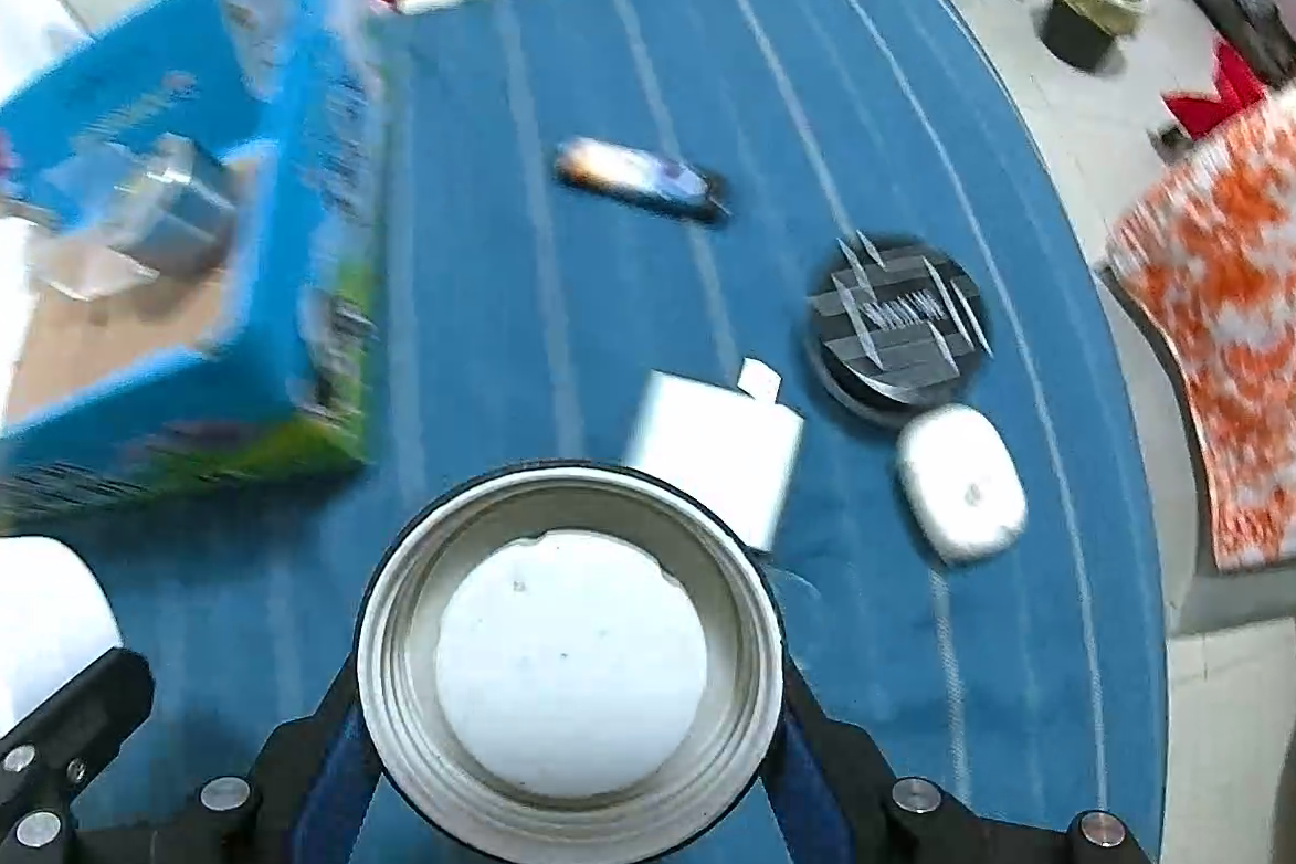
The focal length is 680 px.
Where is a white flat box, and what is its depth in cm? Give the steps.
Position in the image: (718, 441)
Opposite edges: (636, 417), (794, 468)
Apparent size = √((794 − 636)² + (468 − 417)²) = 166 px
Physical size ≈ 5.6 cm
Depth = focal length × physical size / apparent size = 680 × 5.6 / 166 = 22.9 cm
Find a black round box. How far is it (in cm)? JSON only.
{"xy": [901, 330], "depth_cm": 22.5}
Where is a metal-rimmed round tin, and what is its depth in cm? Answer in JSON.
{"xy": [569, 667], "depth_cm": 9.5}
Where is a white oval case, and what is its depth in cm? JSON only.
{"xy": [961, 480], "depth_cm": 21.5}
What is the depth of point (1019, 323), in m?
0.24
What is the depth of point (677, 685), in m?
0.09
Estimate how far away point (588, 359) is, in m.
0.27
